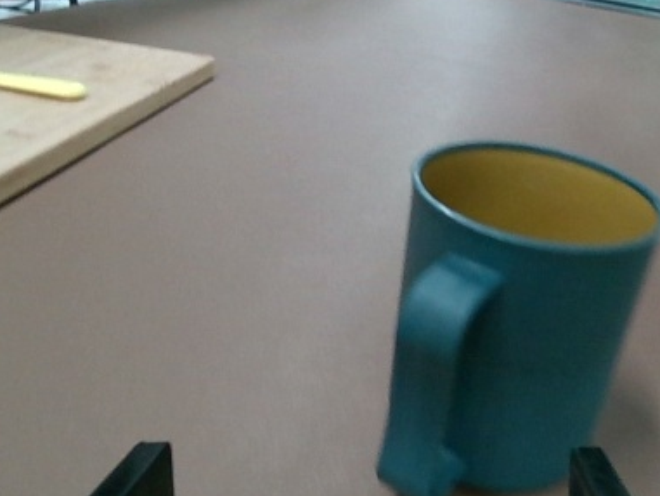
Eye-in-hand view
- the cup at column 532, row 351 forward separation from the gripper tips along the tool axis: 3 centimetres
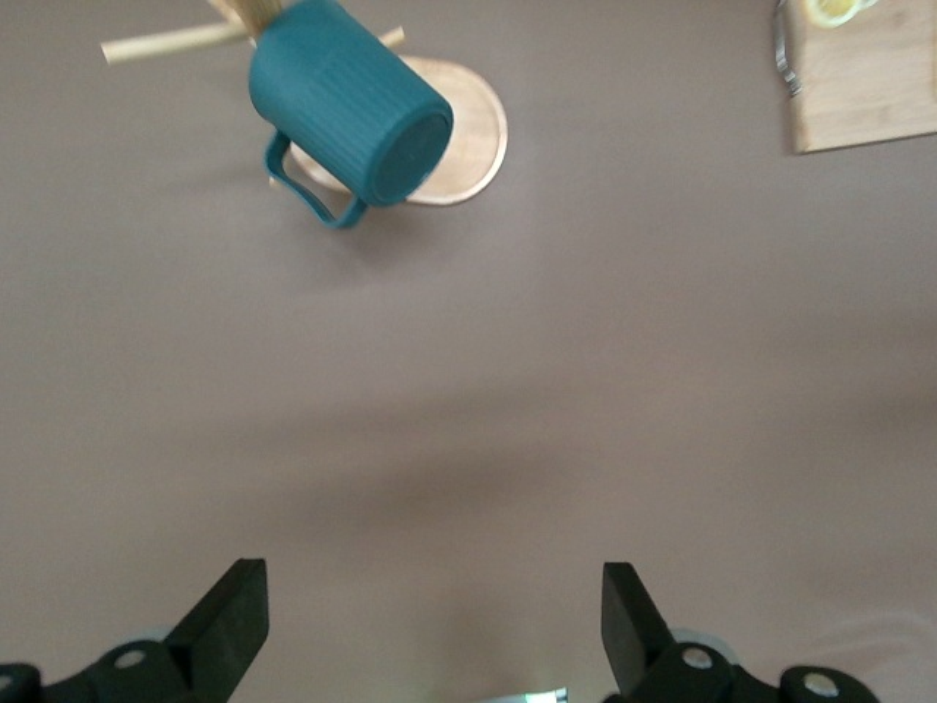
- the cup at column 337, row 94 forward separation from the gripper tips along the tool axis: 16 centimetres
